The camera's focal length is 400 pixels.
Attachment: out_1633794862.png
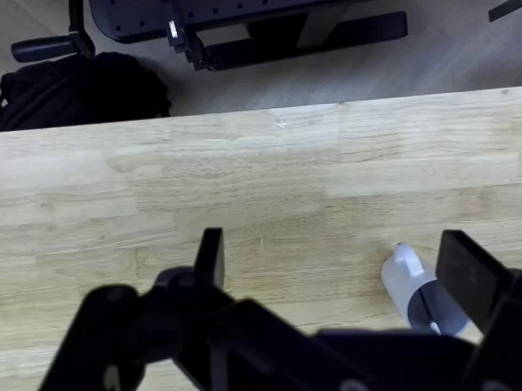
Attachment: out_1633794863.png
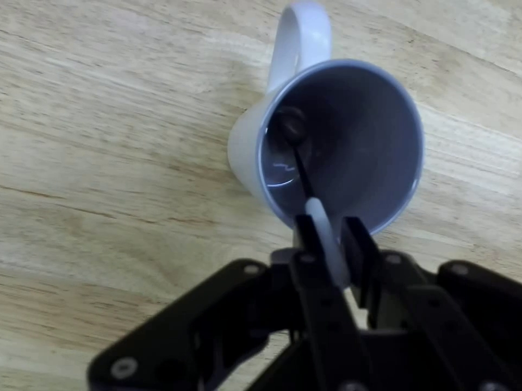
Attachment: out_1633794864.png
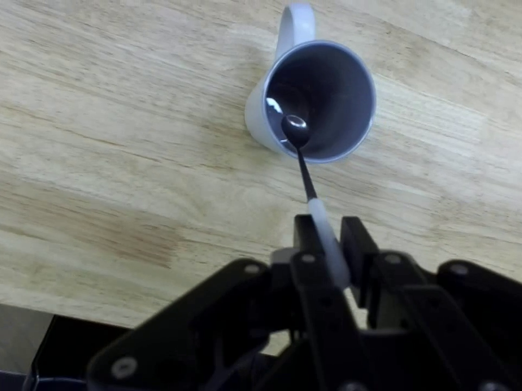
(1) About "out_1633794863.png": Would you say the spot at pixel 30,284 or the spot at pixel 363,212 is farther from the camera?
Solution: The spot at pixel 30,284.
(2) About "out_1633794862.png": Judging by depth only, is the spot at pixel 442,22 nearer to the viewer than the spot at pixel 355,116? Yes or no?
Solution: No.
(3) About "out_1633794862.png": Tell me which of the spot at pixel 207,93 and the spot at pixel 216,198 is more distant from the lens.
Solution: The spot at pixel 207,93.
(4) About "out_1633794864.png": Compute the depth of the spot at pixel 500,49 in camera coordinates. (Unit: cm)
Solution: 44.2 cm.
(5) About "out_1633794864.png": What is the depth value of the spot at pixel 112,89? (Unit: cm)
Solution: 37.1 cm.
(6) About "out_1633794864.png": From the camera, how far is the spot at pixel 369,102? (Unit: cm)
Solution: 28.9 cm.
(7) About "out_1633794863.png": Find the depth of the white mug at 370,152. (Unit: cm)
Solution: 23.1 cm.
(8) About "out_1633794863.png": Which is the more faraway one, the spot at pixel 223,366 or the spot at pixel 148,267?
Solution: The spot at pixel 148,267.
